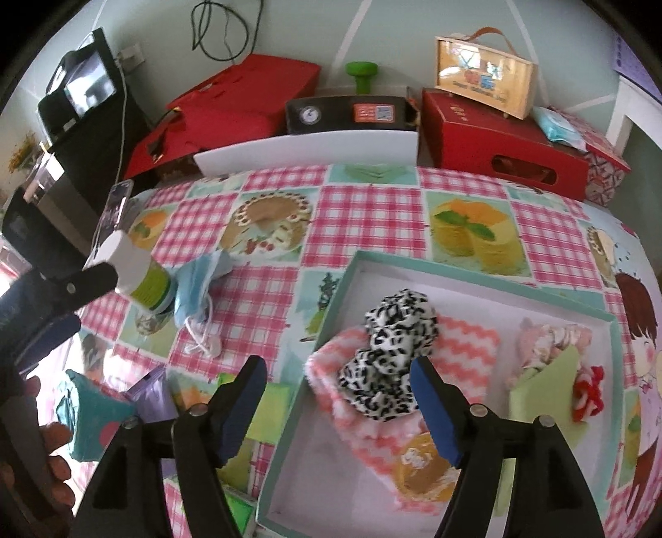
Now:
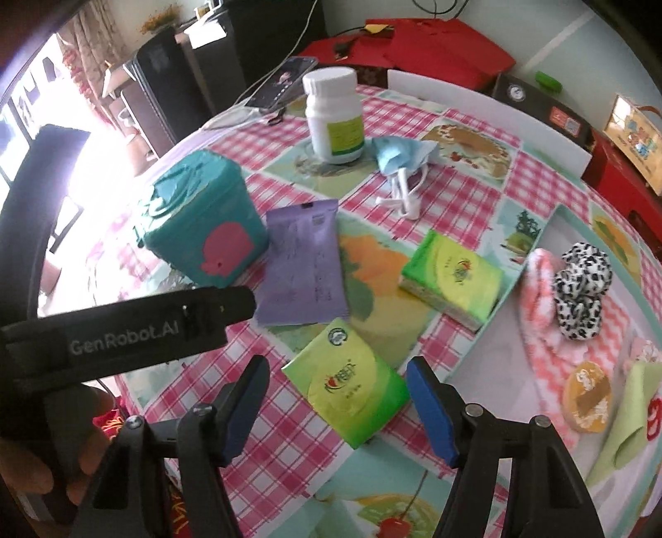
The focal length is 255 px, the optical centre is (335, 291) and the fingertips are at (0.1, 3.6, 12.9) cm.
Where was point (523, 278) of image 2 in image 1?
[310, 388]
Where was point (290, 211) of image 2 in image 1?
[140, 385]
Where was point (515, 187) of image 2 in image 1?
[317, 246]
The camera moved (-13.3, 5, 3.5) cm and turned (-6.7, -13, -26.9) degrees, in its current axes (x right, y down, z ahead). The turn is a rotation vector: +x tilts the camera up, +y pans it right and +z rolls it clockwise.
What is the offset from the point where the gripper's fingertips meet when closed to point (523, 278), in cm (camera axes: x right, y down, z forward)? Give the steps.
Same point in image 1: (310, 388)
Lens distortion: too large to triangulate
Depth by eye: about 14.1 cm
Right of the camera: about 13.0 cm
Down from the camera: about -0.9 cm
From the fingertips = (right, down, depth) - fingertips = (13.0, -0.9, 14.1) - (0.1, 3.6, 12.9) = (12.9, -4.5, 1.2) cm
Is that point where the fingertips would close? no
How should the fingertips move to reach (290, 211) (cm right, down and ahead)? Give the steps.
Same point in image 1: (140, 385)
Lens distortion: too large to triangulate
Depth by eye: about 20.5 cm
Right of the camera: about -3.8 cm
Down from the camera: about -6.8 cm
From the fingertips = (right, down, depth) - fingertips = (-3.8, -6.8, 20.5) - (0.1, 3.6, 12.9) = (-3.9, -10.4, 7.6) cm
Is that point where the fingertips would close? no
